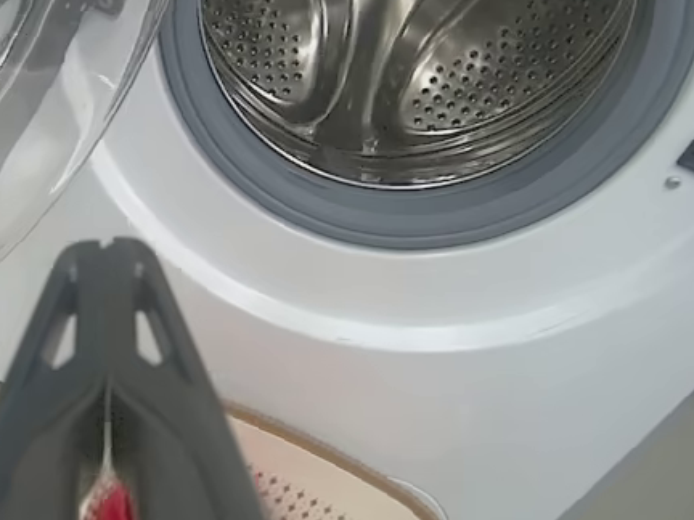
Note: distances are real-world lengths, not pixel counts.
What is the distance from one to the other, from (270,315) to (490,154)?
0.203 meters

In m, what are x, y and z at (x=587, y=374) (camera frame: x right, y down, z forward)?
(0.161, 0.078, 0.644)

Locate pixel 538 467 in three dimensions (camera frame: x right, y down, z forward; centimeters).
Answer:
(13.7, 15.5, 69.2)

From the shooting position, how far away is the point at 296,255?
628mm

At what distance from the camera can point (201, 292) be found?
624 millimetres

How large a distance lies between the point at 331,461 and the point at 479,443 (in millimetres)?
113

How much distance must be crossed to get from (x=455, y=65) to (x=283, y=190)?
0.347 metres

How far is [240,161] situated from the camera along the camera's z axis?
1.947 feet

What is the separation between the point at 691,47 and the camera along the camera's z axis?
21.05 inches

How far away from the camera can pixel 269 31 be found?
885 millimetres

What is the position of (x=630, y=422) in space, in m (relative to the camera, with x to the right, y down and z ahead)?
(0.193, 0.112, 0.663)

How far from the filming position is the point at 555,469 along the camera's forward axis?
692mm

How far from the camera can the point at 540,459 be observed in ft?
2.258

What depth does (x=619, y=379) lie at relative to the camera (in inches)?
25.41

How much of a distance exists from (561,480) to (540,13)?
0.430 m

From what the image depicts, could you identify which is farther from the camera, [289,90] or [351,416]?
[289,90]

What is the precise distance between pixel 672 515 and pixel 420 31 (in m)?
0.644

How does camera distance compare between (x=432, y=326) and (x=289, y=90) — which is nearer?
(x=432, y=326)

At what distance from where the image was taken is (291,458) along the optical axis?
2.242 feet

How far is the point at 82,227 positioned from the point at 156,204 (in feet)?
0.199
